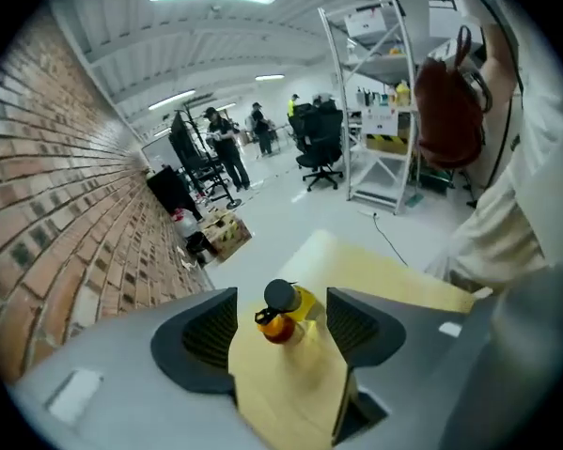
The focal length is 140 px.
The yellow table at (395, 277) appears at a camera distance of 0.28 m.
In camera coordinates, the spot at (282, 203) has a depth of 1.98 m.
From the lens, the spot at (326, 178) is about 2.04 m away.
Along the camera's viewing axis, the spot at (233, 163) is 2.40 m out.
The spot at (228, 142) appears at a camera distance of 2.15 m.
The spot at (188, 146) has a depth from the camera of 1.74 m.
